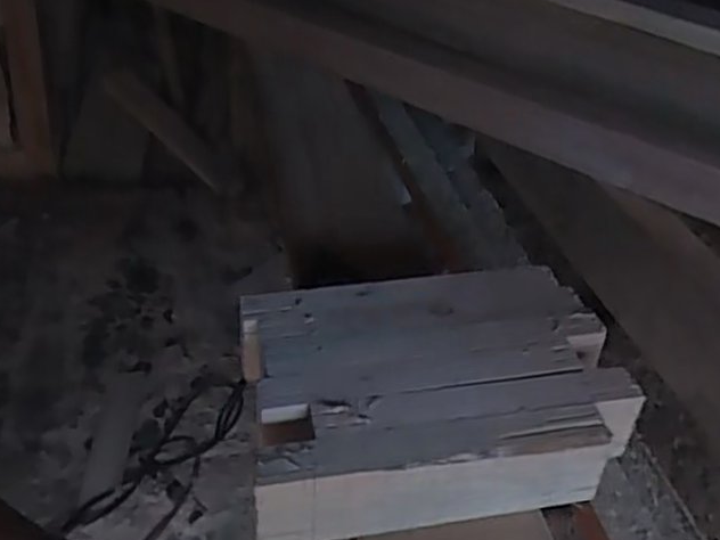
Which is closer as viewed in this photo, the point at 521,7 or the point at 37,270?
the point at 521,7

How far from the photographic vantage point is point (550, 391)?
576mm

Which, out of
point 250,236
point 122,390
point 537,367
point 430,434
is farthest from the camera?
point 250,236

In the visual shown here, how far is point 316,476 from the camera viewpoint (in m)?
0.503

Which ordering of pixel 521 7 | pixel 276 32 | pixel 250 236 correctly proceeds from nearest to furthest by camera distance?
pixel 521 7
pixel 276 32
pixel 250 236

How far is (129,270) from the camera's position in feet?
5.691

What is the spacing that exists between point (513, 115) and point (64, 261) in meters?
1.177

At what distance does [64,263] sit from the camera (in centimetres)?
174.0

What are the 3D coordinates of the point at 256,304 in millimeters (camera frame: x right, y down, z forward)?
(-84, 28, 630)

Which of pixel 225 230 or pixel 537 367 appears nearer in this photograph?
pixel 537 367

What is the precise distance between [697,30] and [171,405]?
43.01 inches

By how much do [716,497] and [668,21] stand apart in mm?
690

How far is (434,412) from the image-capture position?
1.811ft

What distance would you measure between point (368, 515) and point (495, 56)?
2.251 ft

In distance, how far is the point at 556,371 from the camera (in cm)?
59.2

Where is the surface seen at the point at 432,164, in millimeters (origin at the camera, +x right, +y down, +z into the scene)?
(102, -150, 1077)

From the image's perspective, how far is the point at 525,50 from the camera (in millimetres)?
998

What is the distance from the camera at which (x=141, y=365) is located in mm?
1526

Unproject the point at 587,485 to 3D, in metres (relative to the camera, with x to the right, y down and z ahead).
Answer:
(0.167, 0.158, 0.576)

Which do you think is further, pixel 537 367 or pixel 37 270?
pixel 37 270

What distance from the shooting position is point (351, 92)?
44.42 inches

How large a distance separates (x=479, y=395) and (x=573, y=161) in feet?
1.586

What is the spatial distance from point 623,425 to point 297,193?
96.1 centimetres
